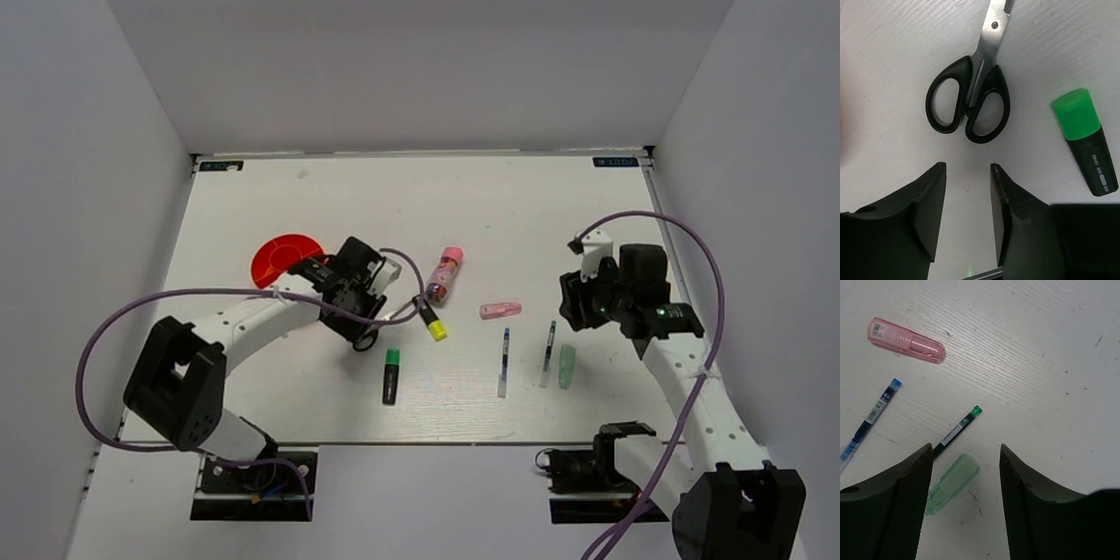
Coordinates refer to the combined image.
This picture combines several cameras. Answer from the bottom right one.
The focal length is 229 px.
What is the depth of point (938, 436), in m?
0.266
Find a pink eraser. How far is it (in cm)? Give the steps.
Location: (904, 340)
Edges: (868, 327), (944, 356)
Apparent size = sqrt((944 - 868)^2 + (356 - 327)^2) = 81 px
Actual size ≈ 8.7 cm
Depth = focal length * actual size / apparent size = 229 * 8.7 / 81 = 24.6 cm
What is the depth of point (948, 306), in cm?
25.4
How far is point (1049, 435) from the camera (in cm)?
26.6
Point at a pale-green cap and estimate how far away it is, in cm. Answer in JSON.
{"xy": [951, 484], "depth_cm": 25.8}
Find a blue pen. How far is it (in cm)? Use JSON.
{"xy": [864, 429], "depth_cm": 25.7}
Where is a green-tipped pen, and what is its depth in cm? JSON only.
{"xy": [958, 429], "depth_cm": 25.7}
